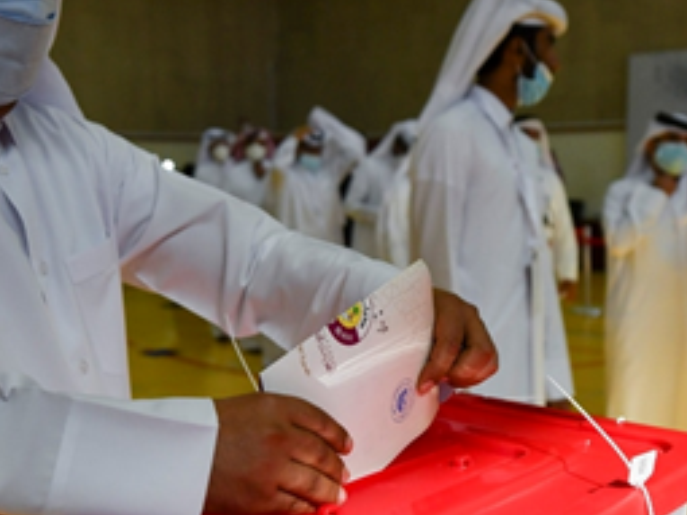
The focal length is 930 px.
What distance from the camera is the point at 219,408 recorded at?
0.81 m

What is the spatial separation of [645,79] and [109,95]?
786 cm

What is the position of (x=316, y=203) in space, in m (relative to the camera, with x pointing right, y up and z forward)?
(-0.24, 0.47, 8.09)

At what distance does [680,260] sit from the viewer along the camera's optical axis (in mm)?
4239

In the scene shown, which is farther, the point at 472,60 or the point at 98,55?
the point at 98,55

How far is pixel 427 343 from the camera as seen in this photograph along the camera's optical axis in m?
0.95

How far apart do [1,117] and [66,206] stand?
147 millimetres

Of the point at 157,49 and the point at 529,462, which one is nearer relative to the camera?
the point at 529,462

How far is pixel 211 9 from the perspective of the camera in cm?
1579

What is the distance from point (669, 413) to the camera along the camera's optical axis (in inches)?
167

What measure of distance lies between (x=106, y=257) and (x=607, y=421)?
685 mm

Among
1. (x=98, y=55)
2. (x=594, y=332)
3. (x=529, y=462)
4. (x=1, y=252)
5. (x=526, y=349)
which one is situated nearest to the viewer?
(x=529, y=462)

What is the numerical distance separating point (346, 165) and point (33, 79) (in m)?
7.24

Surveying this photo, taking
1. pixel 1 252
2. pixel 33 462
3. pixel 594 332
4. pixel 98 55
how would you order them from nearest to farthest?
1. pixel 33 462
2. pixel 1 252
3. pixel 594 332
4. pixel 98 55

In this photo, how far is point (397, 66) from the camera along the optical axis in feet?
48.7

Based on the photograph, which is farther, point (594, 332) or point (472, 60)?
point (594, 332)

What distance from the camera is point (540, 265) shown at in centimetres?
329

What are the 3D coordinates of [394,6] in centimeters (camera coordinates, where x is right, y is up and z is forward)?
(82, 405, 1488)

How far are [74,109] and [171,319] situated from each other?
7690 mm

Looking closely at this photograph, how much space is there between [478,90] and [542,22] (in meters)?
0.34

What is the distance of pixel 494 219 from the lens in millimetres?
3193

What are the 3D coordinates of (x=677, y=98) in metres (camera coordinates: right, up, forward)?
(4.23, 2.02, 11.84)

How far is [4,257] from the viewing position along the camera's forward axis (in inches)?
45.0
